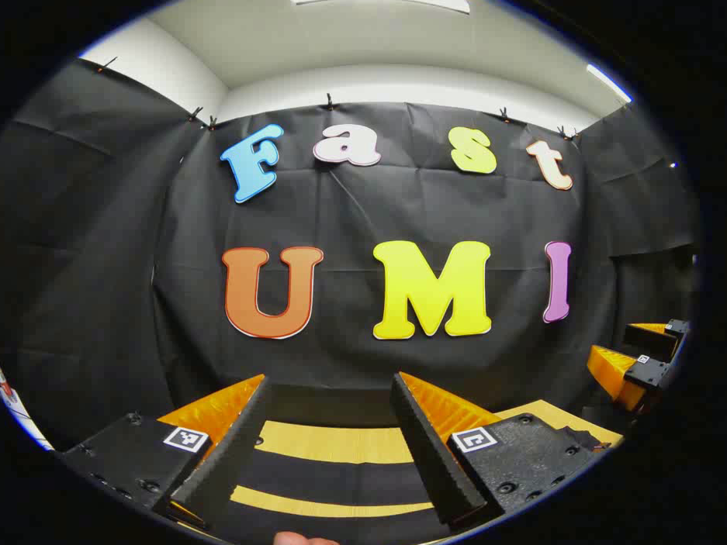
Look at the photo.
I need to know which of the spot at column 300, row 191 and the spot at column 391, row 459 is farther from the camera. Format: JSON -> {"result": "spot at column 300, row 191"}
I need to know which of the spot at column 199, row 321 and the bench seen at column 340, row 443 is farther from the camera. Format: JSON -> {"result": "spot at column 199, row 321"}
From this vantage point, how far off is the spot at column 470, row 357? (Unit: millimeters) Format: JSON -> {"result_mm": 672}
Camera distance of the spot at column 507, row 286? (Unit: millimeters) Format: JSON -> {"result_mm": 697}
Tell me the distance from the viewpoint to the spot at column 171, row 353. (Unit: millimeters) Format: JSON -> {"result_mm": 620}
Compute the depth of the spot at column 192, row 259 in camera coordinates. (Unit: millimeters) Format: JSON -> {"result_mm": 683}
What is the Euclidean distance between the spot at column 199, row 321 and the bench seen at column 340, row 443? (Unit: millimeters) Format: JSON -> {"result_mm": 612}
